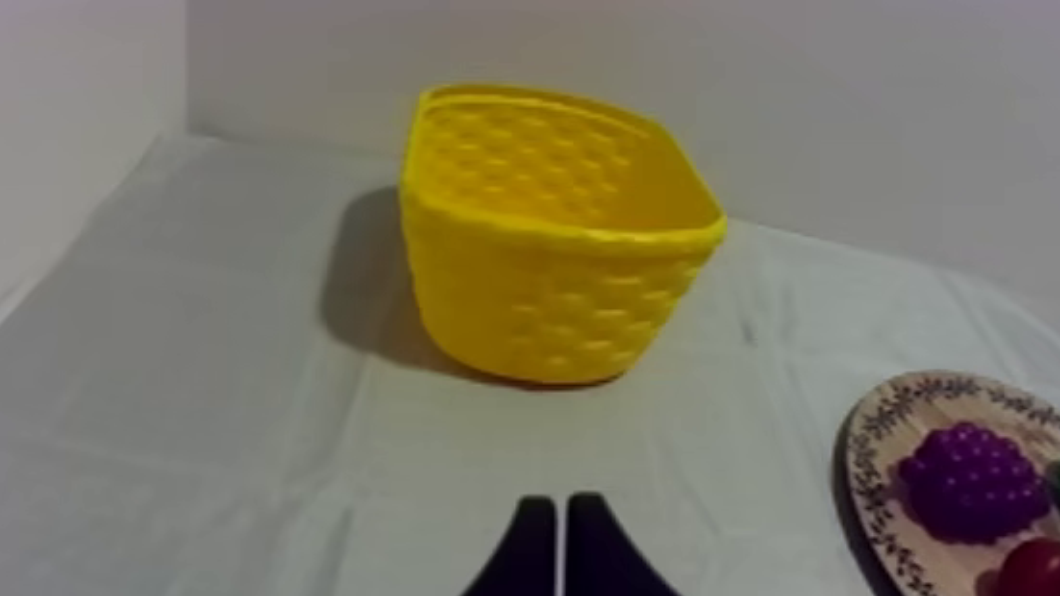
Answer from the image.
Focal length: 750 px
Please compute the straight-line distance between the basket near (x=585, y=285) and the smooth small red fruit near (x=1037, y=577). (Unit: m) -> 0.306 meters
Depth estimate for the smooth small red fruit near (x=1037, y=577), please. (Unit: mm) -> 335 millimeters
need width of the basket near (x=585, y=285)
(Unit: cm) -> 16.8 centimeters
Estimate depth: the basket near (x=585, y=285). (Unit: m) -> 0.397 meters
